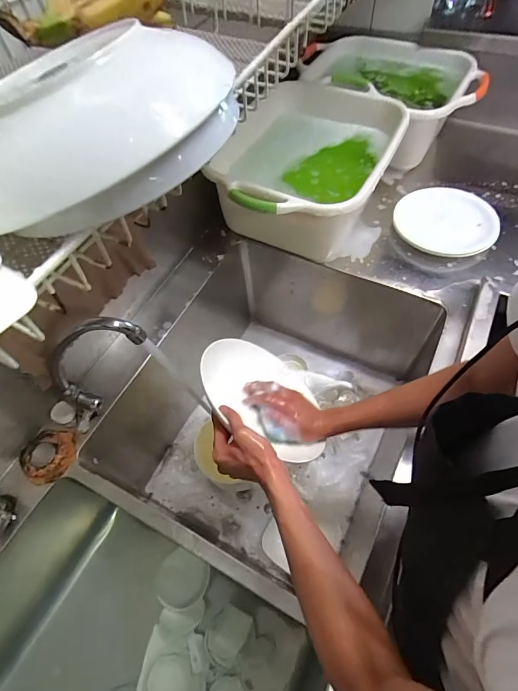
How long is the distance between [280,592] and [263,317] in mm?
856

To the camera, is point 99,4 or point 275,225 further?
point 275,225

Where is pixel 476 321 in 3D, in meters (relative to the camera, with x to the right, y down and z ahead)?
(0.427, -0.047, 0.721)

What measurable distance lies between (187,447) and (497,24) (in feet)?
4.887

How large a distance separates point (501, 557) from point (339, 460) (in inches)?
30.53

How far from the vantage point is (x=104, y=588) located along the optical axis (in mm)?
794

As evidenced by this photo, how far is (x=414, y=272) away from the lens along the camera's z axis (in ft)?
2.707

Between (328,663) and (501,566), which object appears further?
(328,663)

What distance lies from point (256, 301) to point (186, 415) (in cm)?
42.9

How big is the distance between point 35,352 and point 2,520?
0.277 m

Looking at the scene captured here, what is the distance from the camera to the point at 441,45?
0.938 meters

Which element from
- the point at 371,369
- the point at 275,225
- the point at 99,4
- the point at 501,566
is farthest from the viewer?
the point at 371,369

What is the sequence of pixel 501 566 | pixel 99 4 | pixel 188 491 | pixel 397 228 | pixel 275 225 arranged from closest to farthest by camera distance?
pixel 501 566
pixel 99 4
pixel 275 225
pixel 397 228
pixel 188 491

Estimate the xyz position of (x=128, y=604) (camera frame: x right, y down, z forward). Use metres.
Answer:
(-0.282, 0.559, 0.795)

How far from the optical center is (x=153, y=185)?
0.231 m

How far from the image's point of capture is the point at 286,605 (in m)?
0.527

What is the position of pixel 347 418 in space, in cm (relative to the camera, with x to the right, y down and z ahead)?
(14.5, 12.0, 60.2)

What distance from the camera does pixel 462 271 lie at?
2.726 ft

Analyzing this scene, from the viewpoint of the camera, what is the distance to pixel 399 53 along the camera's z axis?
1.023 metres

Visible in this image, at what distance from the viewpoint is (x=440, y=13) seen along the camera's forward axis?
39.52 inches

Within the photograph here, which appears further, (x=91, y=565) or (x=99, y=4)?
(x=91, y=565)

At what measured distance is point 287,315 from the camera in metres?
1.284

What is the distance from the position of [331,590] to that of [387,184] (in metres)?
0.963
